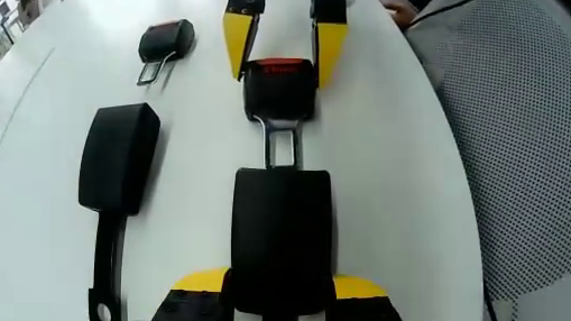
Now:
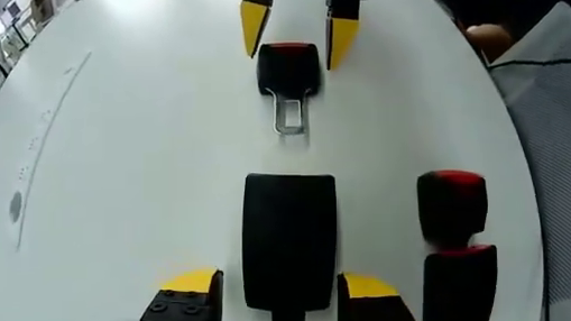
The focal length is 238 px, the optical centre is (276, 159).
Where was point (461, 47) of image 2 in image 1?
[363, 13]
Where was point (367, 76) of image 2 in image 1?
hidden
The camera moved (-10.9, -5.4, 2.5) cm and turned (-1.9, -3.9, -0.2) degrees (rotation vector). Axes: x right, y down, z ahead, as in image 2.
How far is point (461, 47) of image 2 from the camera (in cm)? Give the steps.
Same point in image 1: (363, 13)
Lens distortion: too large to triangulate
Depth by eye ≈ 21.5 cm
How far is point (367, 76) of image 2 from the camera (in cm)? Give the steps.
Same point in image 1: hidden, so can't triangulate
Depth by eye ≈ 18.8 cm
